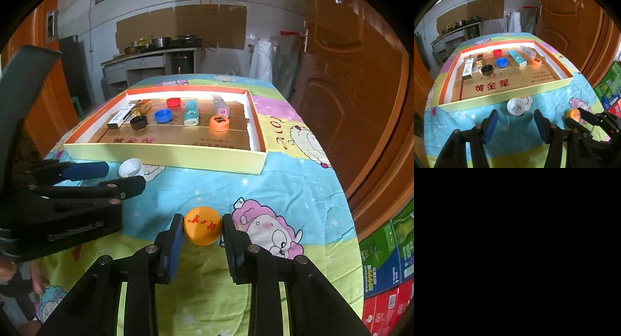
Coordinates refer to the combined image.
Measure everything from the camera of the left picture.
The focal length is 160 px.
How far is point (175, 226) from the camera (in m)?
0.096
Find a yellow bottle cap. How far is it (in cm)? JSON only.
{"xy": [202, 229], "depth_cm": 10.8}
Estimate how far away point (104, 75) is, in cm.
151.4
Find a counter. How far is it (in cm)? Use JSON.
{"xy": [297, 181], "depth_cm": 17.1}
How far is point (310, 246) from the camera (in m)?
0.116
